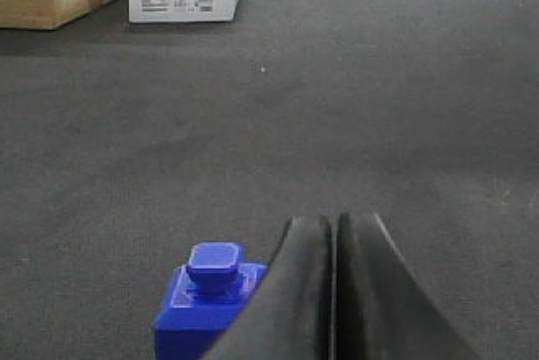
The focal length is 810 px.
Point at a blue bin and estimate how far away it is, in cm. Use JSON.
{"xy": [209, 290], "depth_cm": 33.1}
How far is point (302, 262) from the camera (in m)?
0.103
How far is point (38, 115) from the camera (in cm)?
74.8
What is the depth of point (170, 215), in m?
0.559
